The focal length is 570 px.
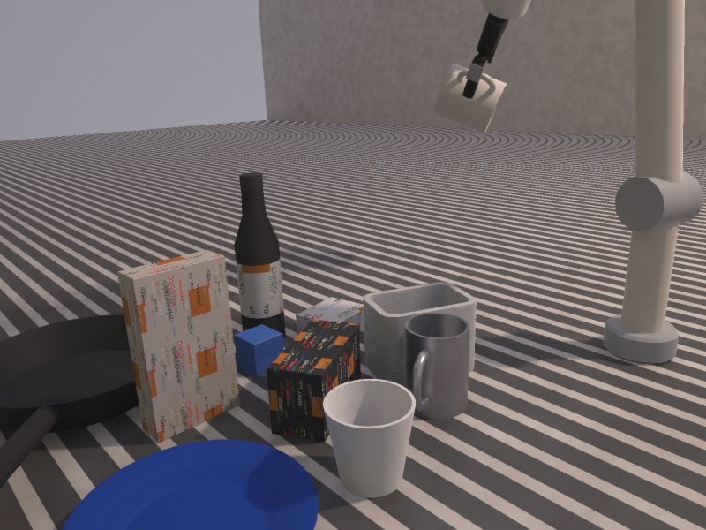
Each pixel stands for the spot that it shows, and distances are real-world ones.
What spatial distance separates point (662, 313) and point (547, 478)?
310mm

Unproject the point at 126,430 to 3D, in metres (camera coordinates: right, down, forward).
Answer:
(-0.239, 0.174, 0.603)

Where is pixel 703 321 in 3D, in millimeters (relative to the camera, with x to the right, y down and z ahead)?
(504, 81, 822)

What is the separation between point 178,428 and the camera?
593 mm

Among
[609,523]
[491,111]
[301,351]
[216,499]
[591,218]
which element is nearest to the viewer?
[609,523]

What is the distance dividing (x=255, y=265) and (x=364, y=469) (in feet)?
1.158

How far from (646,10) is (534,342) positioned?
418 millimetres

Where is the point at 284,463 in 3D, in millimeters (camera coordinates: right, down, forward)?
(-62, 178, 515)

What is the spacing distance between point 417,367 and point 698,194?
1.305ft

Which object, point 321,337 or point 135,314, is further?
point 321,337

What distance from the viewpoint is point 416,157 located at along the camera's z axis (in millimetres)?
2641

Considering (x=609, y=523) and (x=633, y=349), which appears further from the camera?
(x=633, y=349)

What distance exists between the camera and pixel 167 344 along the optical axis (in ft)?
1.851

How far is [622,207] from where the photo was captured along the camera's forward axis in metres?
0.687

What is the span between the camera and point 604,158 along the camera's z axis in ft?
7.957

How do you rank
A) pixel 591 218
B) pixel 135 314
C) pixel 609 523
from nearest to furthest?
1. pixel 609 523
2. pixel 135 314
3. pixel 591 218

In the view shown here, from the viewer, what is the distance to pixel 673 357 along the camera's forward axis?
27.97 inches

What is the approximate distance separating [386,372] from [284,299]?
1.089ft

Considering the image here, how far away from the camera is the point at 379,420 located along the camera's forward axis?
53.7 centimetres

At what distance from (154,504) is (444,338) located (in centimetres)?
30.5

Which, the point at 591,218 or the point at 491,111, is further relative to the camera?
the point at 591,218

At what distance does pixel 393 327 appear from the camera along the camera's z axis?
64.6 cm

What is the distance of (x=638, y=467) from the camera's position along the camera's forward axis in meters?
0.522
